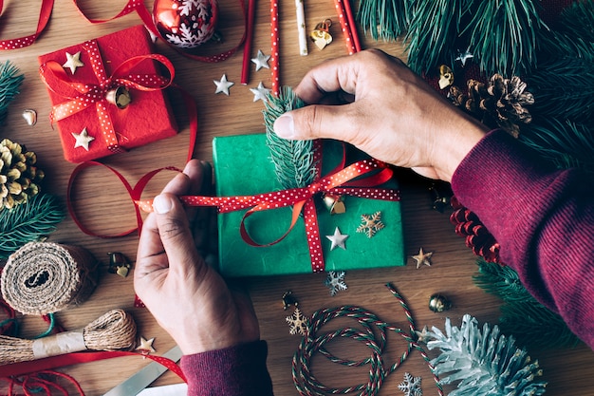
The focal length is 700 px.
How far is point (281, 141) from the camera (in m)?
0.581
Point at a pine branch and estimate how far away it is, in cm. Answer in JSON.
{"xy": [287, 149], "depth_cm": 58.1}
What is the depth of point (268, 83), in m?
0.650
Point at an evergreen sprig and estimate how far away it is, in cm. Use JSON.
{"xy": [523, 310], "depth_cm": 61.0}
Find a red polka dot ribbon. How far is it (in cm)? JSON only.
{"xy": [303, 201], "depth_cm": 59.0}
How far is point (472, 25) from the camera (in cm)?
60.4
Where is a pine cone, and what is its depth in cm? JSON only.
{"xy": [496, 101], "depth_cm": 57.9}
